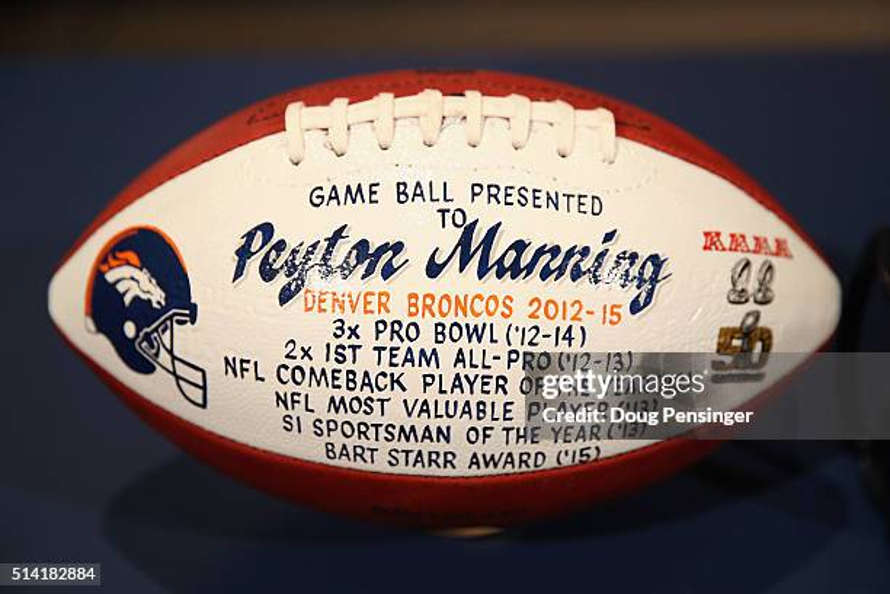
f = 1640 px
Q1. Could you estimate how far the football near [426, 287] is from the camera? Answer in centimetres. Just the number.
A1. 57.2

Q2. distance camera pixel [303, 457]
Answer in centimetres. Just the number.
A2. 59.4

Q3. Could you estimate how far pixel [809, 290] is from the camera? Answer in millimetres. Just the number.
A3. 614

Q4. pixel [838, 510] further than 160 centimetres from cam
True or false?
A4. false

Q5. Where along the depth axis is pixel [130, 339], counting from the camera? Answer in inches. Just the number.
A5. 23.6

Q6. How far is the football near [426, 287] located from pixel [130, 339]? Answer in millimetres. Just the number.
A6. 114

